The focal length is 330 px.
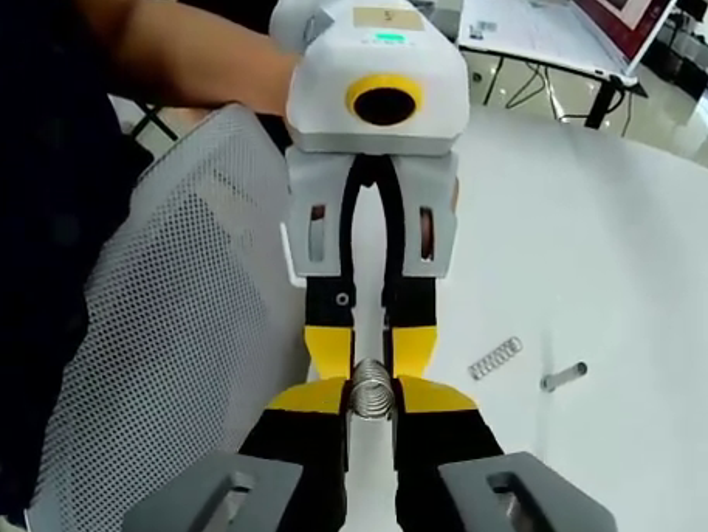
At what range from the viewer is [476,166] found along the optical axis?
0.384 m

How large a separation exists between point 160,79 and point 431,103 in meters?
0.216

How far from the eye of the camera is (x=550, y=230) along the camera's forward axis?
32.9cm

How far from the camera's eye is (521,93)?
1.746m

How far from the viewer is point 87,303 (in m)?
0.140

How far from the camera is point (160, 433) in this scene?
0.575 ft

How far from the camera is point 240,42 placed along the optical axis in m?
0.187

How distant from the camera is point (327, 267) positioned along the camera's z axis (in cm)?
14.3

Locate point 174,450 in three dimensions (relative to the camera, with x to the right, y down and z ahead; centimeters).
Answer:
(-12.7, 13.5, 18.2)

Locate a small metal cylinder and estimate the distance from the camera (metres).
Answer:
(563, 376), 0.214 metres

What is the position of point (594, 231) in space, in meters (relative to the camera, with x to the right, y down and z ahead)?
(0.296, -0.035, 0.325)

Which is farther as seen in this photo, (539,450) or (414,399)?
(539,450)

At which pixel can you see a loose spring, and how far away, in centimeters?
(494, 357), 26.3 centimeters

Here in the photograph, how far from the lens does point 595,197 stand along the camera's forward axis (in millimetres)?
352

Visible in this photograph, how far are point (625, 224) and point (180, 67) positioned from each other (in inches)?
20.68

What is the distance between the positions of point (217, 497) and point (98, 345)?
160 mm

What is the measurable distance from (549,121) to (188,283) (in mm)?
559

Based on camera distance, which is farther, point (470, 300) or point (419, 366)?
point (470, 300)

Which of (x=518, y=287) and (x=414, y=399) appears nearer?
(x=414, y=399)
